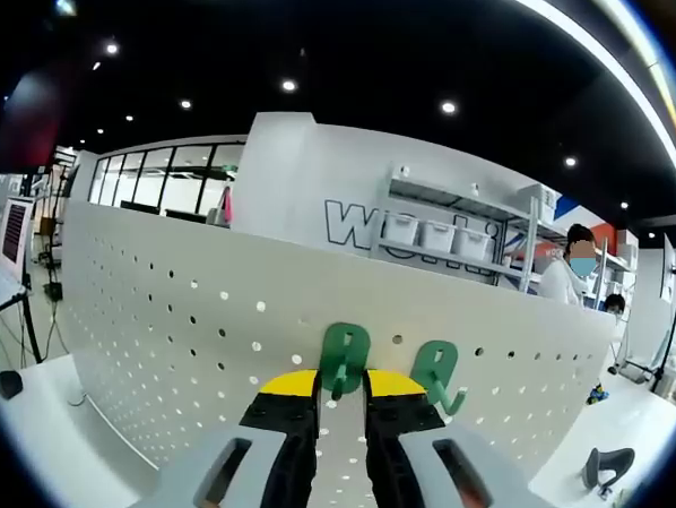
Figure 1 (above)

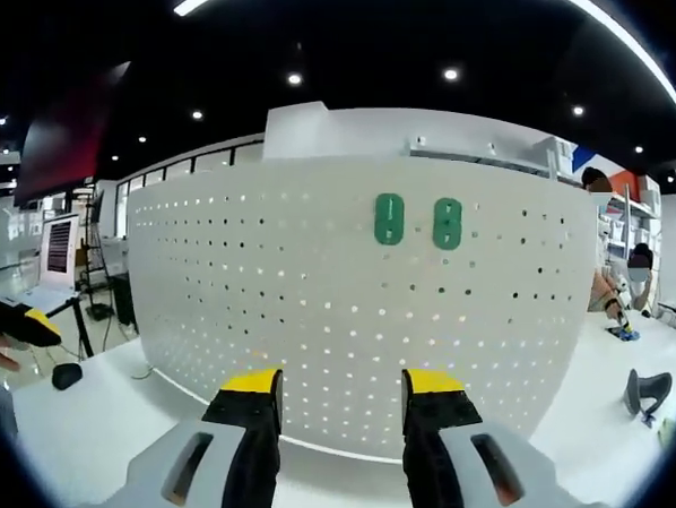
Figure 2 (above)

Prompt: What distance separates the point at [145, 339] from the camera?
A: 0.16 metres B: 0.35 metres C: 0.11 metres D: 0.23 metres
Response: B

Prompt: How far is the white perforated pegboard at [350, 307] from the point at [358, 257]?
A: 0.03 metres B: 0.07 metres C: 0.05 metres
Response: C

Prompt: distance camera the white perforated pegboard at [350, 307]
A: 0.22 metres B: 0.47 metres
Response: A

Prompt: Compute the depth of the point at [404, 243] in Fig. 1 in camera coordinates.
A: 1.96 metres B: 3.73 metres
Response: A

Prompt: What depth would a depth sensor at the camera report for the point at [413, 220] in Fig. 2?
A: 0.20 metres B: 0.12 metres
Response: A

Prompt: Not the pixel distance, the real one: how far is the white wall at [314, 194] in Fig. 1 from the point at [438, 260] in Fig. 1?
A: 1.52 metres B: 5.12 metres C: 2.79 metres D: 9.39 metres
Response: A

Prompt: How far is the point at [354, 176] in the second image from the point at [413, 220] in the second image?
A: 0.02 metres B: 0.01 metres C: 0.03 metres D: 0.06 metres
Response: D

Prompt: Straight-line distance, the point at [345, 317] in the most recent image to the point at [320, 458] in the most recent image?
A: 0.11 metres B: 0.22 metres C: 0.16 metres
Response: B

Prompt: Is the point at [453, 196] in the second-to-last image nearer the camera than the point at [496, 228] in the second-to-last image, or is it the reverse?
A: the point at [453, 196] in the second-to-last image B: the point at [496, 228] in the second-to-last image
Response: A

